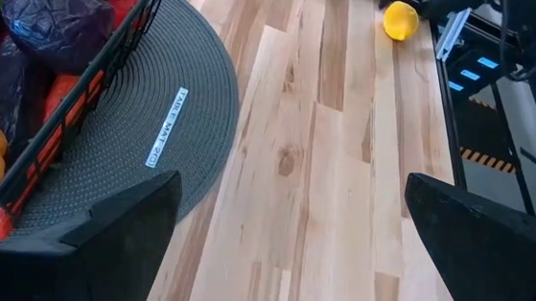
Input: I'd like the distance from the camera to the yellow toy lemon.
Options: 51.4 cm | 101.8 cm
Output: 51.4 cm
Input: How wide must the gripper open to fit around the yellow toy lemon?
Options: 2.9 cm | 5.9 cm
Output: 5.9 cm
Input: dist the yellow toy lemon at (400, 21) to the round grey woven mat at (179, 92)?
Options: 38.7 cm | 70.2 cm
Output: 38.7 cm
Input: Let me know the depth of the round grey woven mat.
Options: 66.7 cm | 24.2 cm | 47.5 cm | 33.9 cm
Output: 33.9 cm
